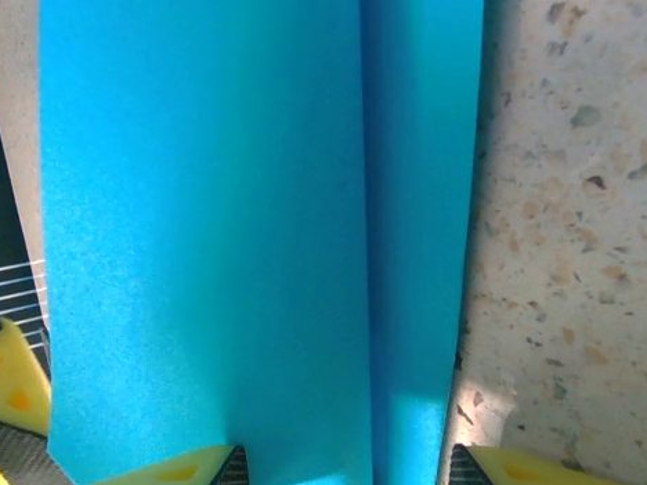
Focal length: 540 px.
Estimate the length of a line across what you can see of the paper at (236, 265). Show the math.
Physical size ≈ 6.9 cm
Edge pixels: (49, 265), (461, 265)
Apparent size = 461 - 49 = 412 px
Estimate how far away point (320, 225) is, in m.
0.087
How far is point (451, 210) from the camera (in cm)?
8.3
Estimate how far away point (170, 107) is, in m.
0.081
